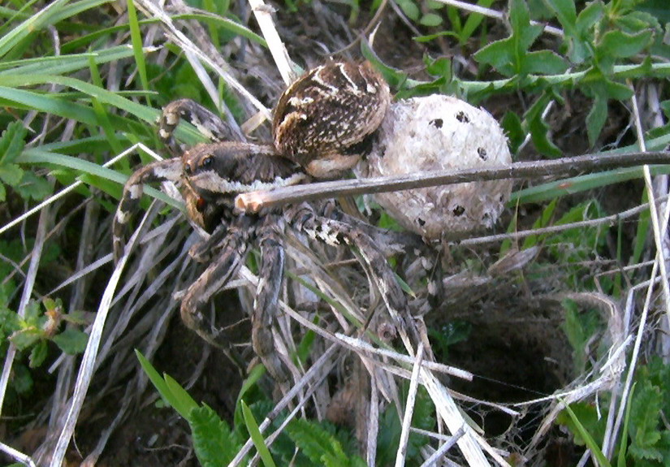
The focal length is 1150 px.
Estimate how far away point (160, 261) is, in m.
0.145
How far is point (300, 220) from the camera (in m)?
0.135
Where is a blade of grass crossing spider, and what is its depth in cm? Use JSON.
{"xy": [88, 169], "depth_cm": 13.6}
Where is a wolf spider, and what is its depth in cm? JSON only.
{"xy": [247, 166], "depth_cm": 13.6}
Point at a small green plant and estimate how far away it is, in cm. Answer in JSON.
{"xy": [45, 330], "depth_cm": 13.1}
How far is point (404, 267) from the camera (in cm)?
13.8
